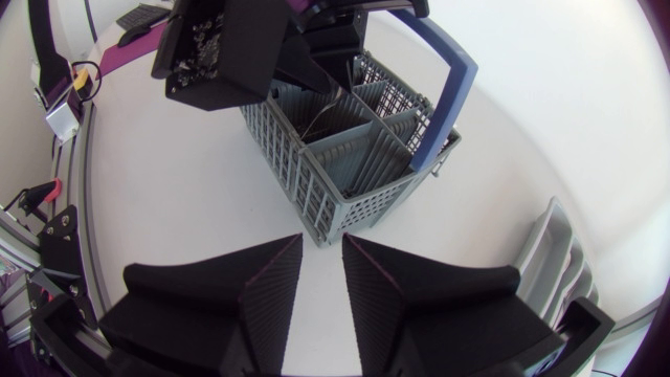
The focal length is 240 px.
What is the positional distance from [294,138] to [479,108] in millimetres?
532

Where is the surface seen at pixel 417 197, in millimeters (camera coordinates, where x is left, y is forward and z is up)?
(-123, 303, -28)

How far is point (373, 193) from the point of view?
15.8 centimetres

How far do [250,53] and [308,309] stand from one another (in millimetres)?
220

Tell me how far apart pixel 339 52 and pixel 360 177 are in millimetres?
148

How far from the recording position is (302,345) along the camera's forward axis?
0.613 feet

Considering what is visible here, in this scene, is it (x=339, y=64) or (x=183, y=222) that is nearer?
(x=339, y=64)

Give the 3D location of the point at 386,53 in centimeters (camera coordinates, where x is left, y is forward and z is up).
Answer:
(-15.7, 53.9, 31.4)

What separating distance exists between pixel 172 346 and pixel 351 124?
8.82 inches

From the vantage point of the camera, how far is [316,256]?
24.2cm

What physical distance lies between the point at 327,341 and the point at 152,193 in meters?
0.27

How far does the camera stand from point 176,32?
0.08 metres

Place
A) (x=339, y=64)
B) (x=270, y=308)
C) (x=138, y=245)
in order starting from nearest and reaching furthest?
(x=270, y=308) < (x=339, y=64) < (x=138, y=245)

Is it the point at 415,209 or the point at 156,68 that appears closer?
the point at 156,68

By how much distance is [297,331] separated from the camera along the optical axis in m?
0.20

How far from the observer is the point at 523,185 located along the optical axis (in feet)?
1.19

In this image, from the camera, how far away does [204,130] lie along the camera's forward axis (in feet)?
1.02

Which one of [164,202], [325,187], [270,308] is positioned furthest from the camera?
[164,202]

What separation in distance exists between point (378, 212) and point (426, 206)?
4.46 inches

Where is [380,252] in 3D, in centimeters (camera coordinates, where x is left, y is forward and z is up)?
(-1.8, 7.2, -2.4)

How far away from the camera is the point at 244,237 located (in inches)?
9.45

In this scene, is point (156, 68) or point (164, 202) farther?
point (164, 202)

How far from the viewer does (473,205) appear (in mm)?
312
